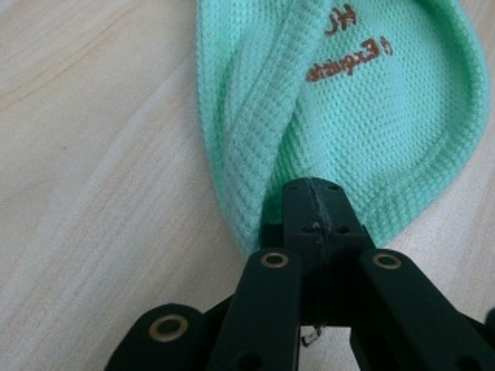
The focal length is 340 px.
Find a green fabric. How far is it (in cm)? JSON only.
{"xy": [351, 105], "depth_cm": 10.8}
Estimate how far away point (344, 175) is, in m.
0.101
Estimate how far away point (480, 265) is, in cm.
12.1
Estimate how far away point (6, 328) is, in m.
0.092
